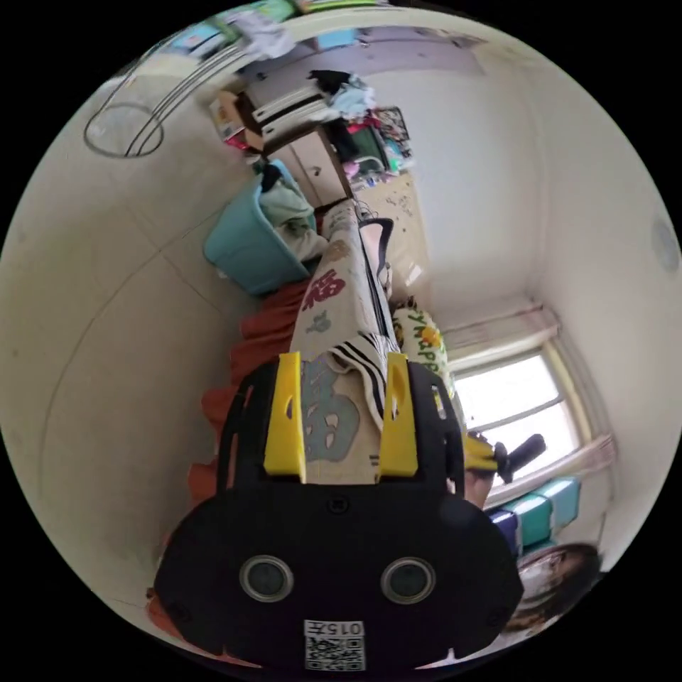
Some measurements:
camera to point (230, 345) distance pls
a) 0.6 meters
b) 1.2 meters
Answer: a) 0.6 meters
depth of point (467, 340)
a) 5.2 meters
b) 3.5 meters
c) 2.3 meters
Answer: c) 2.3 meters
From this vantage point, how far off is point (419, 280)?
a) 3.8 meters
b) 1.4 meters
c) 2.3 meters
d) 6.2 meters
Answer: c) 2.3 meters
Any idea how far point (398, 220) is from point (230, 345)?
a) 1.9 meters
b) 3.9 meters
Answer: a) 1.9 meters
Determine whether point (464, 305) or point (420, 180) is closer to the camera.
a) point (420, 180)
b) point (464, 305)
Answer: a) point (420, 180)
Check whether point (195, 213) lies at a greater depth than point (398, 220).
a) Yes
b) No
Answer: b) No
How far is point (467, 340) from point (195, 213)?
a) 4.5 meters
b) 2.9 meters
c) 1.8 meters
Answer: b) 2.9 meters
Give me the direct distance from point (464, 305) to point (420, 180).
a) 1.9 meters
b) 3.8 meters
Answer: a) 1.9 meters
